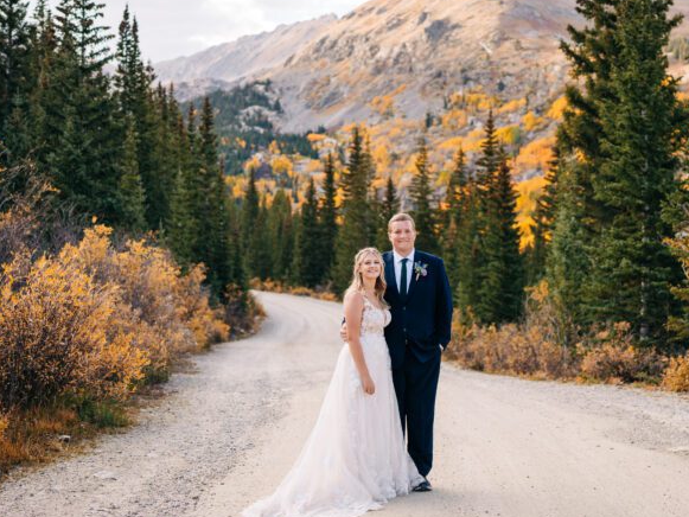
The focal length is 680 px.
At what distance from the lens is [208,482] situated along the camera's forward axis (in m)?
7.61

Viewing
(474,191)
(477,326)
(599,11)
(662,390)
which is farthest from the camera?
(474,191)

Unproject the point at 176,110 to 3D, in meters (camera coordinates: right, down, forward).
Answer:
(-17.63, -15.61, 72.48)

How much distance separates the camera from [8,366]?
30.7 feet

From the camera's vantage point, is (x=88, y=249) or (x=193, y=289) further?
(x=193, y=289)

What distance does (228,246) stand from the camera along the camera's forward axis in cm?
4778

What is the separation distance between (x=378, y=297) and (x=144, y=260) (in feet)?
62.7

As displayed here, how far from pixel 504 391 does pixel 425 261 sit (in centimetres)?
865

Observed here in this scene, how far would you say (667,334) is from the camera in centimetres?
1777

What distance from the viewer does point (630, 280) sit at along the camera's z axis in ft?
59.9

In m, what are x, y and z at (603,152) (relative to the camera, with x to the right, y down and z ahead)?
(8.46, -3.46, 21.70)

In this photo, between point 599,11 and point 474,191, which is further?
point 474,191

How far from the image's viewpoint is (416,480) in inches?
263

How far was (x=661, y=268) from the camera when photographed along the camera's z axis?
57.6ft

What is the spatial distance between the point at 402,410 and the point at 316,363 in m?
14.8

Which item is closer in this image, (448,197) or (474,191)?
(474,191)

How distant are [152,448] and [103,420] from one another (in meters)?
1.38

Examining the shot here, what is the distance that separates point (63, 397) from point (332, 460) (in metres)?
5.35

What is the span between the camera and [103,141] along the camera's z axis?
3404 cm

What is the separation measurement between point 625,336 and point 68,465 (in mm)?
14580

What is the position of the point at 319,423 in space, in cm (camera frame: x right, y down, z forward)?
(-23, 157, 666)

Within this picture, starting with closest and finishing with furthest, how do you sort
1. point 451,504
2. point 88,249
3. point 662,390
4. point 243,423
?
point 451,504 < point 243,423 < point 662,390 < point 88,249

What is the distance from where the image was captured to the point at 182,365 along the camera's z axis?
19.7 meters
